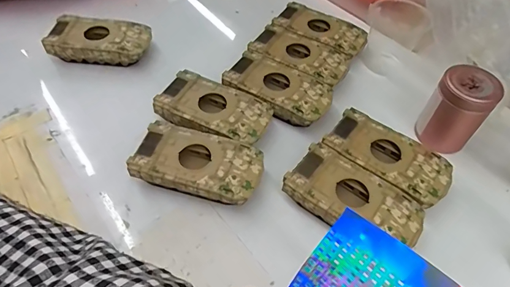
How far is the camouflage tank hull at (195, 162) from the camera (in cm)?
29.0
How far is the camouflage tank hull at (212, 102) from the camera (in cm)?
32.5
